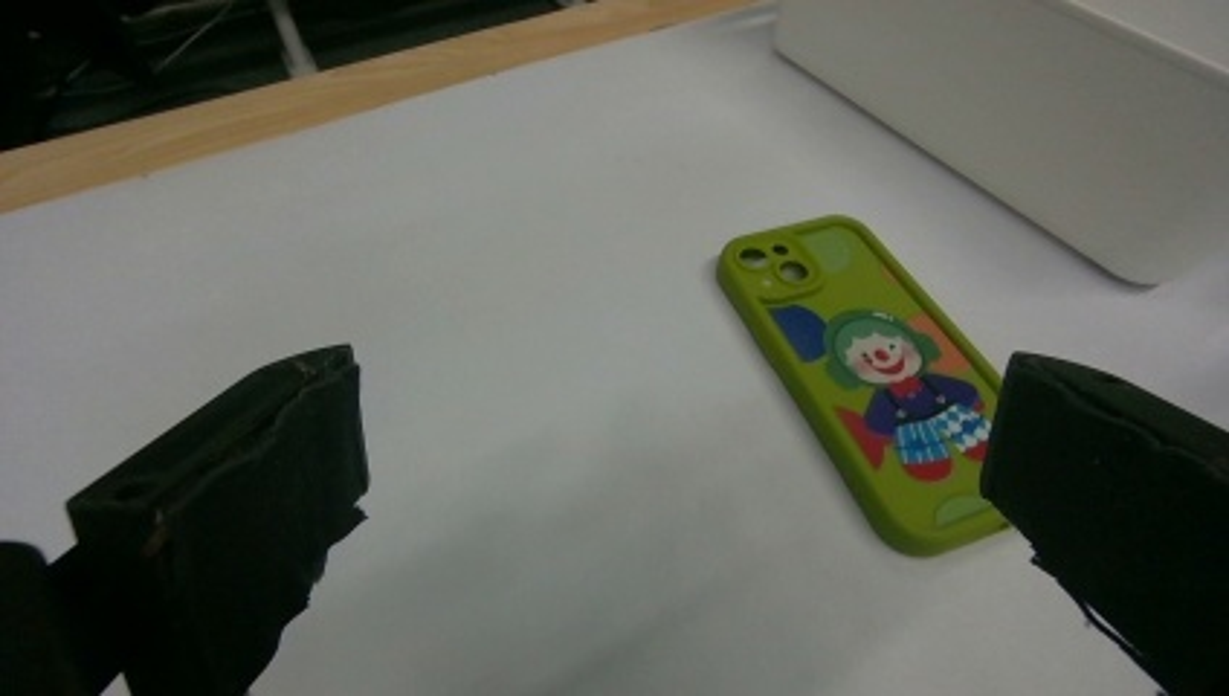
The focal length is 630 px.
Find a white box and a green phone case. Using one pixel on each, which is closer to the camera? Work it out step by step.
White box: at (1059, 94), depth ≈ 27.0 cm
Green phone case: at (885, 372), depth ≈ 24.3 cm
Compare the depths: 24.3 < 27.0
Answer: green phone case
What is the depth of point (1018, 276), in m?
0.289
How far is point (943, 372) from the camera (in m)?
0.243
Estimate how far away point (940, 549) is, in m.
0.206
